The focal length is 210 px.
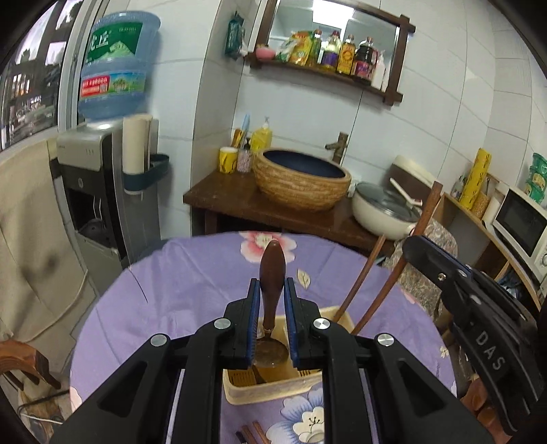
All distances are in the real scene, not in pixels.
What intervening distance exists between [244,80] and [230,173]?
491 millimetres

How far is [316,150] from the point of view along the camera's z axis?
38.67 inches

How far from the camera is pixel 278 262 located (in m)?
0.111

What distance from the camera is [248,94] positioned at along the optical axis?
87.6cm

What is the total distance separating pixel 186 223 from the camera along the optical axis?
83.4cm

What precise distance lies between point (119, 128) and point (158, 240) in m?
0.578

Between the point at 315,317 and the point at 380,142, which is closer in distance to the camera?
the point at 315,317

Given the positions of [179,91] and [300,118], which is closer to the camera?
[179,91]

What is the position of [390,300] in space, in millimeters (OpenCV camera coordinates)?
(282, 169, 423)

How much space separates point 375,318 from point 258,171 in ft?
1.913

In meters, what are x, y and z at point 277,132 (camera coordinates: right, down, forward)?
(0.024, -0.483, 0.961)

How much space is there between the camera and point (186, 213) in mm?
808

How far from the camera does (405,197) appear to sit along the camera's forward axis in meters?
0.656

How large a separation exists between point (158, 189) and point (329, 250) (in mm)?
704

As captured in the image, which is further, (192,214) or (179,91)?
(192,214)

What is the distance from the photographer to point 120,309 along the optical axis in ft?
0.930

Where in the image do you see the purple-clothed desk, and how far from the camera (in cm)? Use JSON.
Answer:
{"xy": [191, 279], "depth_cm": 38.5}

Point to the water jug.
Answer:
(116,65)

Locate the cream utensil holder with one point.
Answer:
(273, 389)

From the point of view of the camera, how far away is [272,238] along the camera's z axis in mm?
561

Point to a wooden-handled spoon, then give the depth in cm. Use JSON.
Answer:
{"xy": [271, 269], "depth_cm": 11.1}
